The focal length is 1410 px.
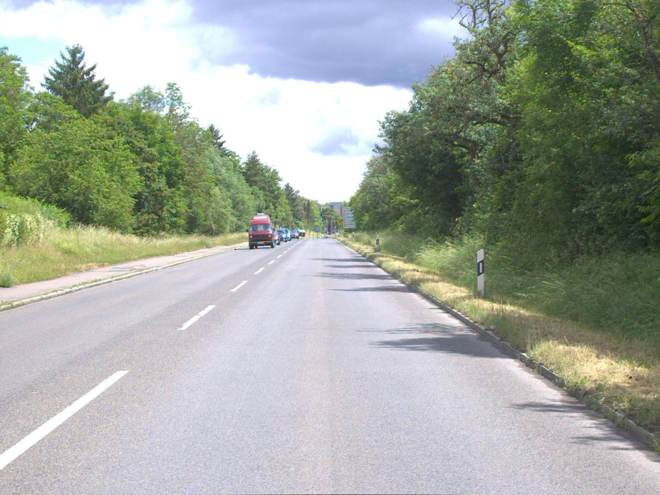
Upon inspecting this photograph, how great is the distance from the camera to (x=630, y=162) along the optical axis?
98.9 feet

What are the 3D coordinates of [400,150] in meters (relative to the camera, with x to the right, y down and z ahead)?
(3.25, -4.44, 64.87)

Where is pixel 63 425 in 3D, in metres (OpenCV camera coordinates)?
(-2.03, 1.35, 10.79)

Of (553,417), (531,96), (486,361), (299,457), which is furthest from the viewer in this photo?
(531,96)

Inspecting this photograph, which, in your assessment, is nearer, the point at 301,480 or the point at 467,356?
the point at 301,480

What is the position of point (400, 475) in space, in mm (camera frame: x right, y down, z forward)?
(442, 1417, 8825)

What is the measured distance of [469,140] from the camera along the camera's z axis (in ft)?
174

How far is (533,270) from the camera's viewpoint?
3454 cm

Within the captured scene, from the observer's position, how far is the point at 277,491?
8158mm

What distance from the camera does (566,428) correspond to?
1087 cm

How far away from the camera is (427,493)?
8223 mm

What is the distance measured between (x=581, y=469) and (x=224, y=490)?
2.32 m

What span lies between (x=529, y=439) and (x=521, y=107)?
32263 millimetres

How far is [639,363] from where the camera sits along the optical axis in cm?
1491

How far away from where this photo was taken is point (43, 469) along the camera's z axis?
900cm

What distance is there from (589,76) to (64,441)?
26420mm

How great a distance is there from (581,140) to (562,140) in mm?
586

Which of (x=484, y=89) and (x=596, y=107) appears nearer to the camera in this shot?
(x=596, y=107)

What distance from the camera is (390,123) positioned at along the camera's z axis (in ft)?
216

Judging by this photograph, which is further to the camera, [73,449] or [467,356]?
[467,356]

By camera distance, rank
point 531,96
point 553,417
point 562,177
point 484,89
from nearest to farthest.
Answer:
1. point 553,417
2. point 562,177
3. point 531,96
4. point 484,89

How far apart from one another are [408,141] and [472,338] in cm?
4627

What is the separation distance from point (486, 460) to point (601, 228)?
74.5 ft
